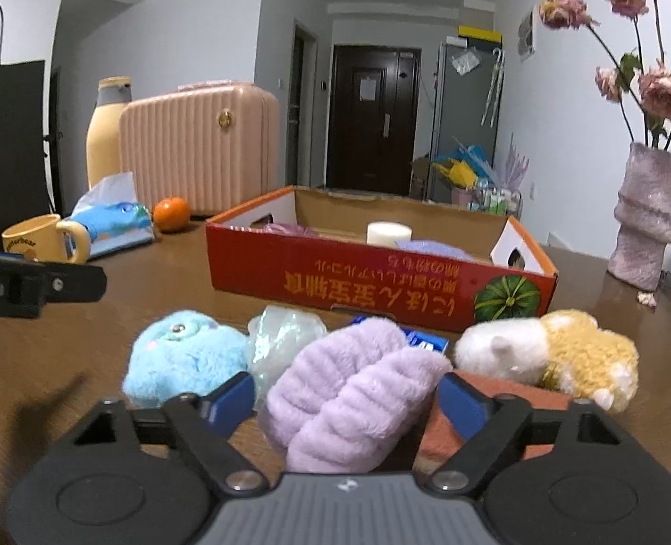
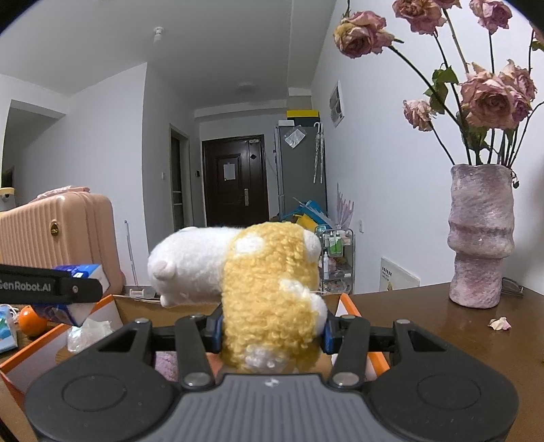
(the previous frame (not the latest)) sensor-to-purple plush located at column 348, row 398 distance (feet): 0.4
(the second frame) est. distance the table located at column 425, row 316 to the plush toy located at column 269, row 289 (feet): 1.1
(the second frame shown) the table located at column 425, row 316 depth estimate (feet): 1.1
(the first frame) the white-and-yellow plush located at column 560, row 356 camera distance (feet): 0.6
